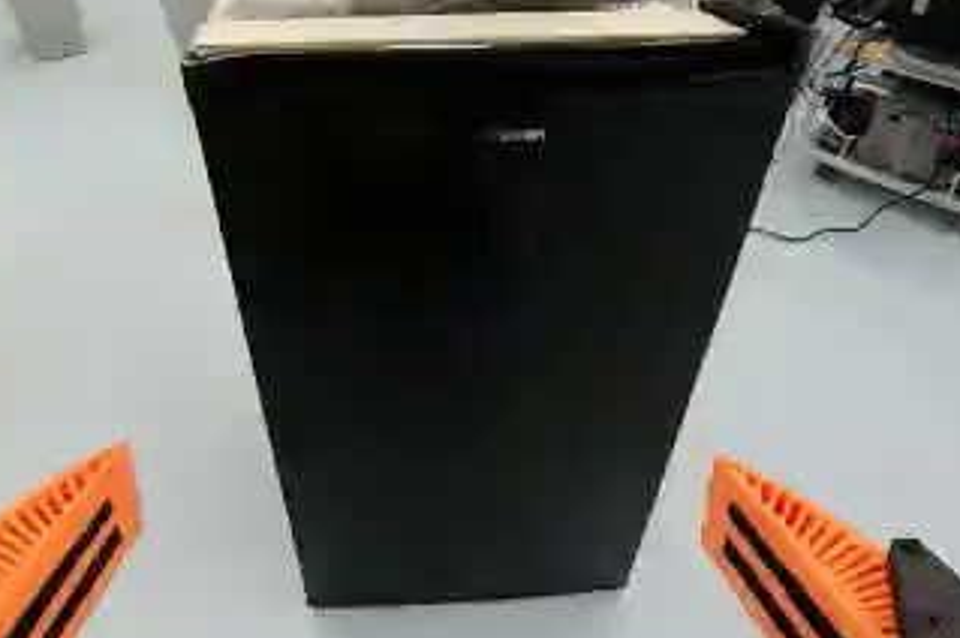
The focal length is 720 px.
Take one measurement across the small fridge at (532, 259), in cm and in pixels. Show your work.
Real span ~ 45.8 cm
Endpoints: (231, 266), (736, 255)
Span in the image = sqrt((736 - 231)**2 + (266 - 255)**2) = 505 px
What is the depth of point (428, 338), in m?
0.71
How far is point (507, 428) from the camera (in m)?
0.80
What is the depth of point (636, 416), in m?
0.80
